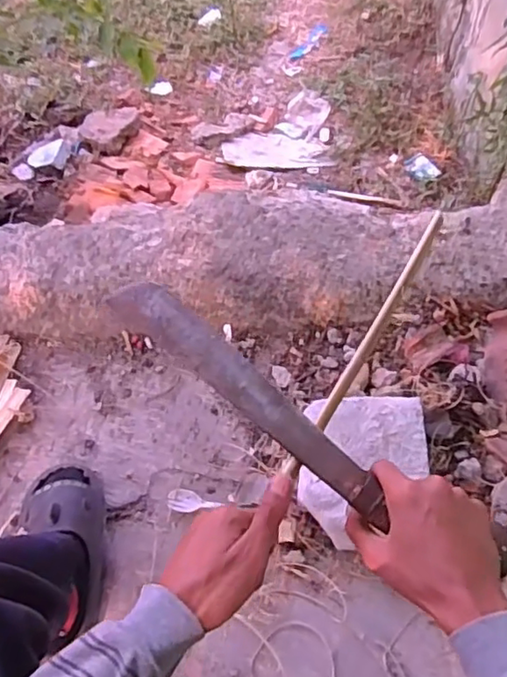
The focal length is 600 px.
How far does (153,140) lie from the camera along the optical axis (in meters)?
2.053

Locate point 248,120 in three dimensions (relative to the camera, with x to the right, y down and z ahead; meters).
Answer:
(-0.017, -0.787, 2.183)

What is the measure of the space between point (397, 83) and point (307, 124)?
1.155 feet

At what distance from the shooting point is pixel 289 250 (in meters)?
1.174

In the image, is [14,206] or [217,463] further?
[14,206]

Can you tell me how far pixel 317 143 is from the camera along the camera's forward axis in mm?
2109

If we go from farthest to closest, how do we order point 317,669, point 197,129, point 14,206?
point 197,129 > point 14,206 > point 317,669

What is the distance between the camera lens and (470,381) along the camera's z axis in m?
1.036

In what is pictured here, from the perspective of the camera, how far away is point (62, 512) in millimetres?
898

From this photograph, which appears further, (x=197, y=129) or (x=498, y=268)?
(x=197, y=129)

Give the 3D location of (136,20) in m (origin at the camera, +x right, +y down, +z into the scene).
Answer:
(-0.493, -1.336, 2.549)

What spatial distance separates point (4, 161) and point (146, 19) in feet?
3.255

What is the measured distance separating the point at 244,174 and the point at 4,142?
87.3 centimetres

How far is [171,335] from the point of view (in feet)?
1.733

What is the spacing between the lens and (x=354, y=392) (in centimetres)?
105.4

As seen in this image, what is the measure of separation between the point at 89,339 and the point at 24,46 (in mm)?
1899

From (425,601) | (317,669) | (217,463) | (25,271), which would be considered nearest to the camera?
(425,601)

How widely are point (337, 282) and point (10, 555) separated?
752 mm

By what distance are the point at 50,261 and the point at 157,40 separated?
169.8 cm

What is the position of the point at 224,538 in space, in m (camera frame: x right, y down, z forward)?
(-0.022, 0.151, 0.447)

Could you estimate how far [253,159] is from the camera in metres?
2.025

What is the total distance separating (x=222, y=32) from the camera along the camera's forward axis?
2.531m

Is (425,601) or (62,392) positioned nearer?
(425,601)
